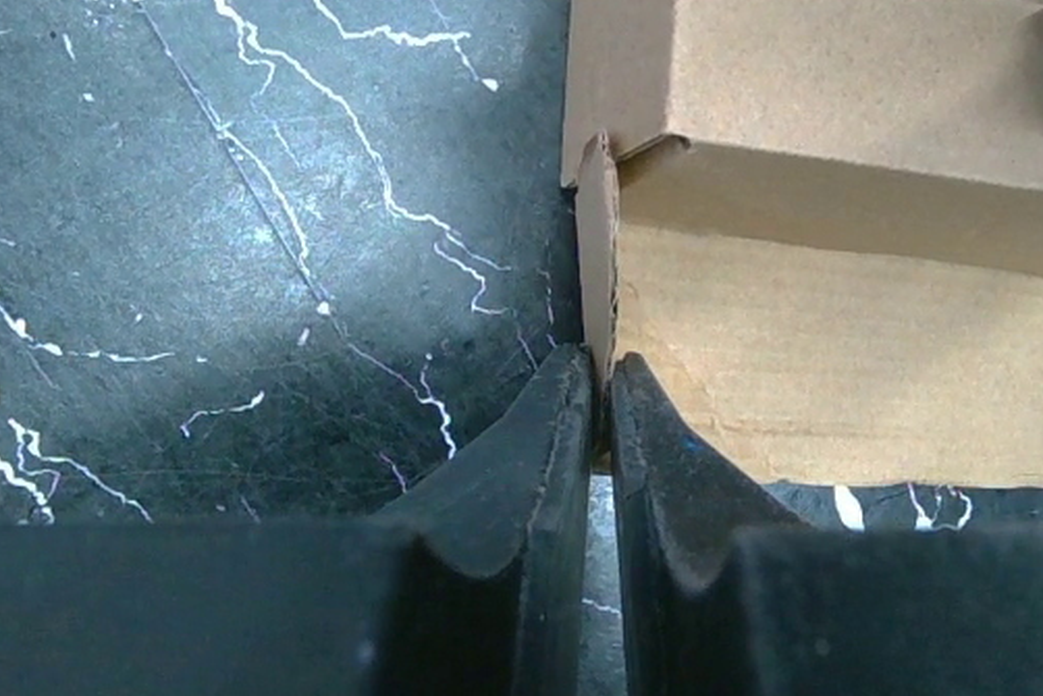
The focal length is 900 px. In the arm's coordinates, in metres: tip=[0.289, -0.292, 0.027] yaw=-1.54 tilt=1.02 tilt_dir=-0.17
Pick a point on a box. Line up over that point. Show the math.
Box: at (944, 291)
Spot straight below the gripper: (582, 366)
Gap right in the picture ≈ 0.075 m
Gap up in the picture ≈ 0.015 m
Picture right, in the arm's axes = (cos(yaw), sin(yaw)) = (cos(-1.54), sin(-1.54)) = (0.031, -1.000)
Picture up, in the arm's axes = (-sin(yaw), cos(yaw)) = (1.000, 0.031)
Move = gap right × picture right + gap up × picture up = 0.075 × (0.031, -1.000) + 0.015 × (1.000, 0.031) = (0.017, -0.075) m
Target = tip + move = (0.289, -0.292) + (0.017, -0.075) = (0.306, -0.367) m
Length of the move = √(0.017² + (-0.075)²) = 0.077 m
Lined up already (within 0.02 m)? 0.077 ≥ 0.02, so no
